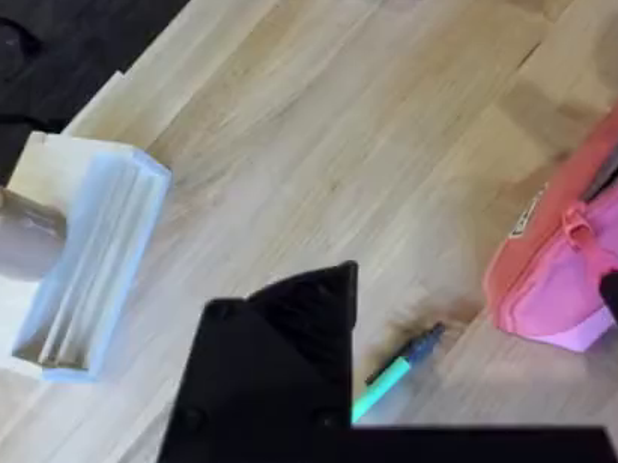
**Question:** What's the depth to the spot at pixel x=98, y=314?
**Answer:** 44.9 cm.

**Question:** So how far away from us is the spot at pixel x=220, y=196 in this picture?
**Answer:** 46.0 cm.

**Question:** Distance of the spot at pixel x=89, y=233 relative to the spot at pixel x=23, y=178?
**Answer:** 8.2 cm.

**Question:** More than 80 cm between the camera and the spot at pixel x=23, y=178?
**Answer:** No.

